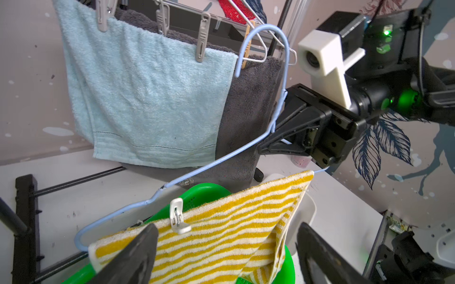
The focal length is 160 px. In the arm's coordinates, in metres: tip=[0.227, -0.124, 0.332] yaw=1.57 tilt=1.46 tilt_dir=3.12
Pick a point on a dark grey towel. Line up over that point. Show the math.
Dark grey towel: pixel (246, 111)
Going straight down, the gripper lands: below the picture
Error right in the picture ~ 0.056 m
Error up in the picture ~ 0.282 m
Picture right, in the arm's axes = (cos(yaw), sin(yaw)) = (cos(1.57), sin(1.57)) = (0.001, 1.000)
Picture up, in the arm's axes = (-sin(yaw), cos(yaw)) = (-1.000, 0.001)
Move = error right * picture right + error up * picture up = 0.056 * (0.001, 1.000) + 0.282 * (-1.000, 0.001) = (-0.282, 0.056) m
Goal = tip + move = (0.227, -0.124) + (-0.282, 0.056) = (-0.055, -0.068) m
Length of the move = sqrt((-0.282)**2 + 0.056**2) = 0.288 m
Lined up before the move (within 0.02 m)? 0.288 >= 0.02, so no
